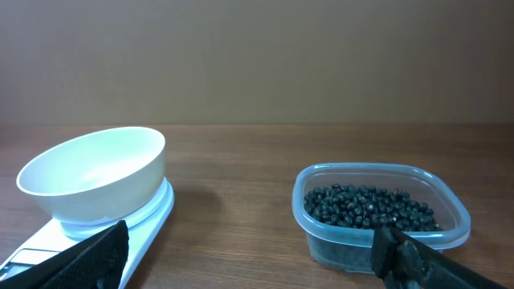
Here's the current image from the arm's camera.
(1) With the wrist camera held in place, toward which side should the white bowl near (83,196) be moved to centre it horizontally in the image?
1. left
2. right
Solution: 2. right
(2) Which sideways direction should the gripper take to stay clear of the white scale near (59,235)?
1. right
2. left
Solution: 1. right
